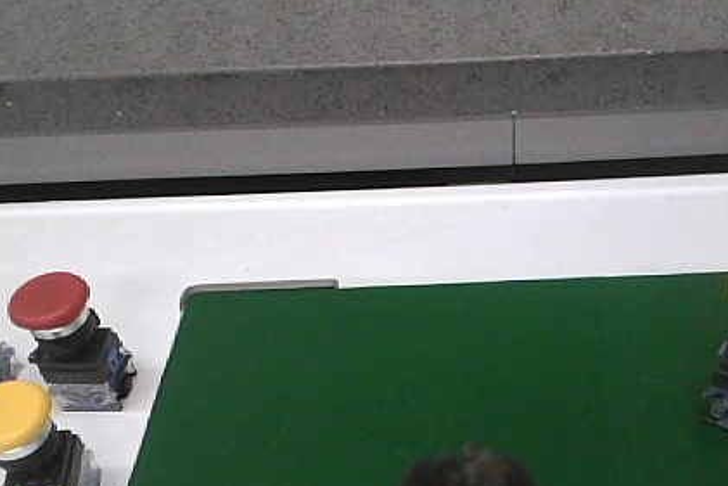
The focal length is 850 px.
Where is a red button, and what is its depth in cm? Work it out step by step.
Pixel: (47, 301)
Endpoints: (11, 300), (87, 300)
Apparent size = 87 - 11 = 76 px
True size ≈ 3.6 cm
Depth = focal length · true size / apparent size = 850 · 3.6 / 76 = 40.3 cm
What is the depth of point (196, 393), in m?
0.383
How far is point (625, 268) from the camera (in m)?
0.520
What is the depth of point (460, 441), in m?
0.358
